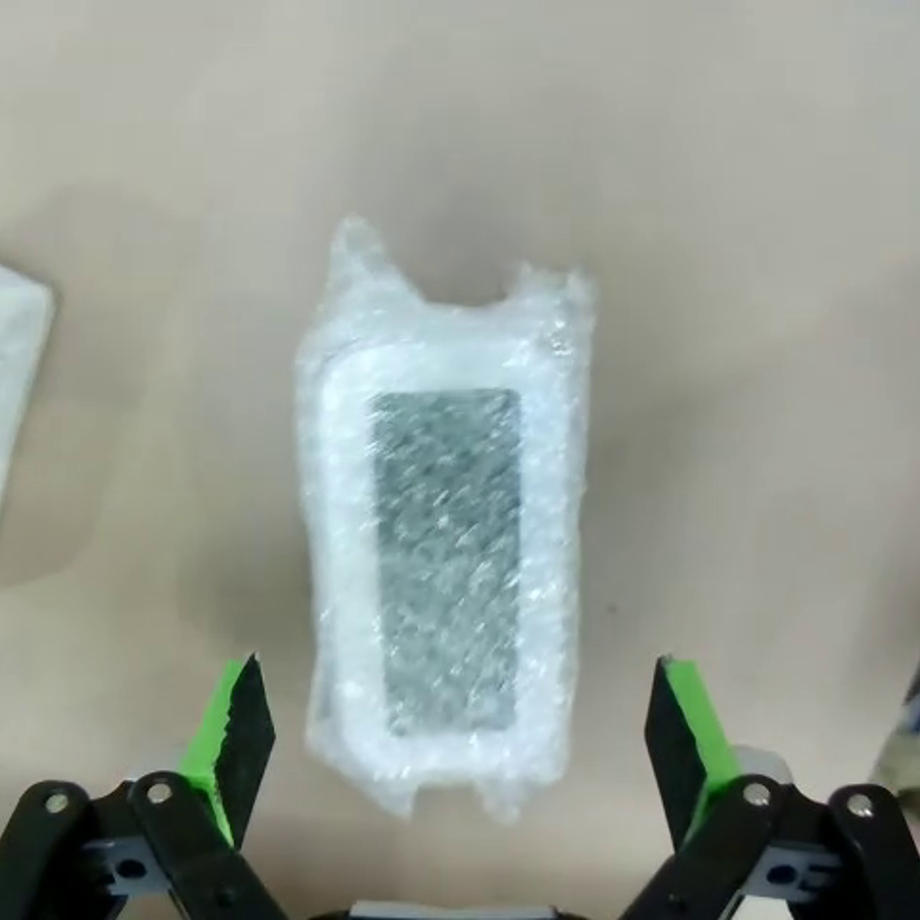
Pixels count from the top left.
Question: I'm curious how wide the wrapped clock is. In mm, please. Return JSON.
Answer: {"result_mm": 79}

Question: Estimate how far from the lens the wrapped clock is. In mm, please. Return JSON.
Answer: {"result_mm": 197}

